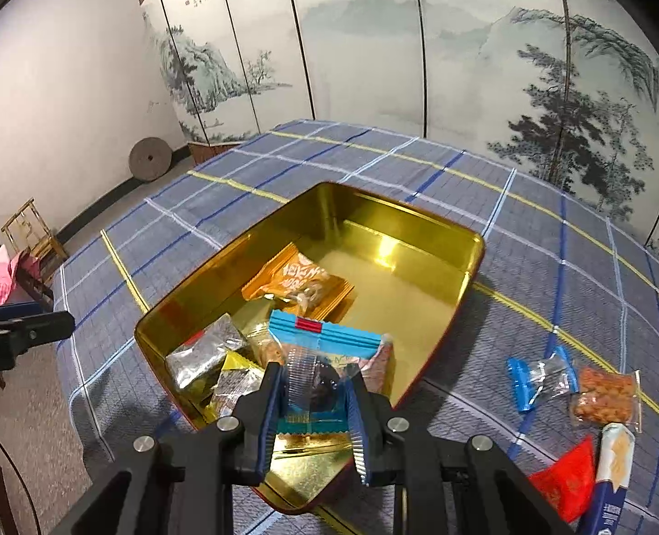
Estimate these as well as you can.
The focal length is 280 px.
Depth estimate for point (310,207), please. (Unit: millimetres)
285 mm.
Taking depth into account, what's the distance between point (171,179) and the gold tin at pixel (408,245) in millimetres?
2689 mm.
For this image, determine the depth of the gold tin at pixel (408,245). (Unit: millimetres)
270 mm.
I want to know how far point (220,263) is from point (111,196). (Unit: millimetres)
2956 mm.
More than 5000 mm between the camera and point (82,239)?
No.
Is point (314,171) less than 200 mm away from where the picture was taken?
No.
